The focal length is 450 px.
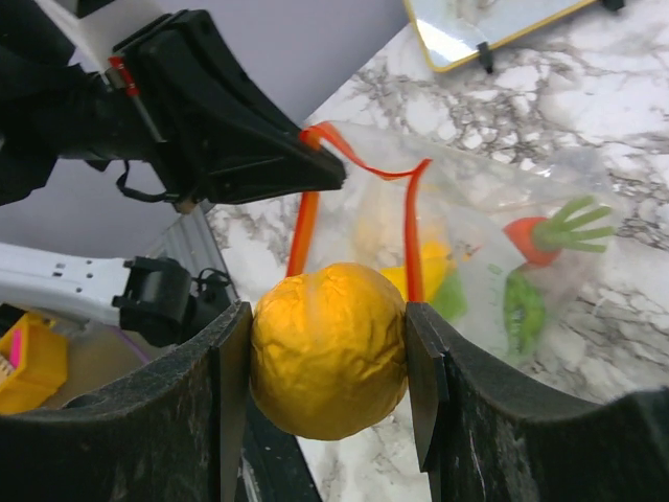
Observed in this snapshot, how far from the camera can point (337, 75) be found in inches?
30.39

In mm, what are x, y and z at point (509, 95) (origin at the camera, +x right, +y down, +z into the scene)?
(209, -185, 530)

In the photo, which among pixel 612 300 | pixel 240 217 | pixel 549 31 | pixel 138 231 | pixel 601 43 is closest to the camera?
pixel 612 300

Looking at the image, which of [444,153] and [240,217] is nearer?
[444,153]

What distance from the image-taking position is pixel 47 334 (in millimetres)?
799

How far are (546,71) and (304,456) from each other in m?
0.503

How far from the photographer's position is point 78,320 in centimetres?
81.3

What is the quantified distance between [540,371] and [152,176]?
0.641m

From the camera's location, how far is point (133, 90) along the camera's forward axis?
0.232 m

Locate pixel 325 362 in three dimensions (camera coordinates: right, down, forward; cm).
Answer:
(-0.2, 3.0, 12.3)

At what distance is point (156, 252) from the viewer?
80.7 centimetres

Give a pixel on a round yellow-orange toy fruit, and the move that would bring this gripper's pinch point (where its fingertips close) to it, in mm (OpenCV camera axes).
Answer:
(329, 350), offset (-1, 8, -26)

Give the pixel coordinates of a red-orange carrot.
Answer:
(534, 238)

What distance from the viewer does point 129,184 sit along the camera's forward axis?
74.0 cm

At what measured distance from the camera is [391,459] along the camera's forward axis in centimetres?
40.4

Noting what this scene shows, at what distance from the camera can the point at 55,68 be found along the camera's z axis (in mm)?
249

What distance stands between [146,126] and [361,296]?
0.178 m

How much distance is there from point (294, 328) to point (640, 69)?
1.654ft

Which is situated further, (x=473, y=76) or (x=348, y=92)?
(x=348, y=92)
